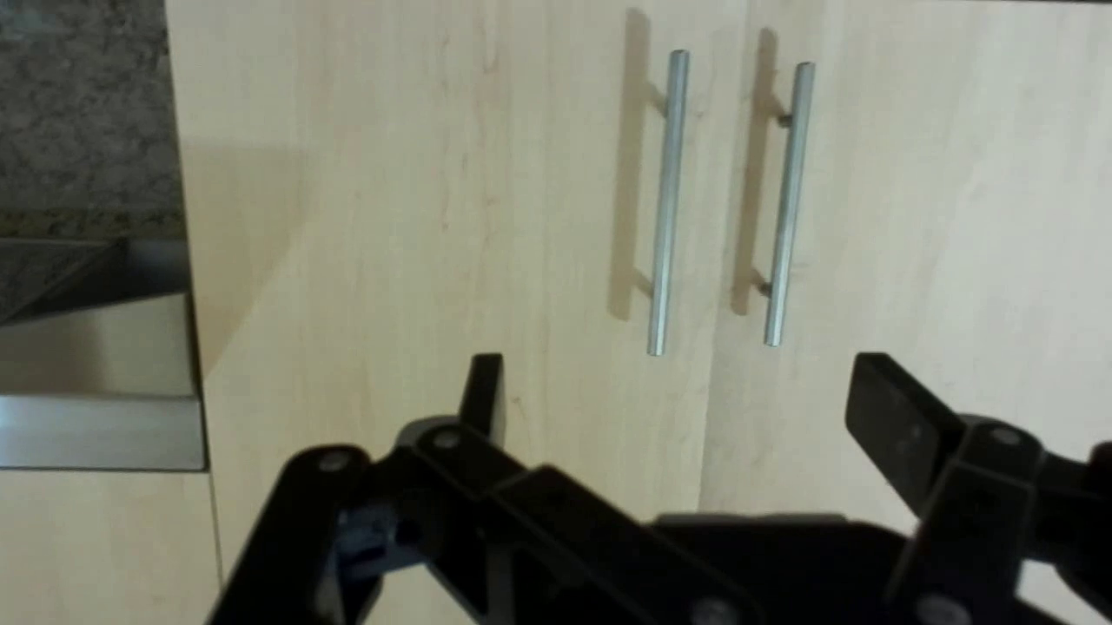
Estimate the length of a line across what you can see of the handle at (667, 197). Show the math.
Physical size: about 21.8 cm
Edges: (655, 355), (680, 50)
Size in pixels = sqrt((680 - 655)^2 + (355 - 50)^2) = 306 px
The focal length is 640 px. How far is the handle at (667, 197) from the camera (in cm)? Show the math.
Distance from the camera = focal length * physical size / size in pixels = 640 * 21.8 / 306 = 45.6 cm
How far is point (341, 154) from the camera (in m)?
0.47
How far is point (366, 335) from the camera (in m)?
0.50
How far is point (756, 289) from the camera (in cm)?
50.4
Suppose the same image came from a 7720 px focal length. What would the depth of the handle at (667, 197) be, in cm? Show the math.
Distance from the camera = focal length * physical size / size in pixels = 7720 * 21.8 / 306 = 550.0 cm
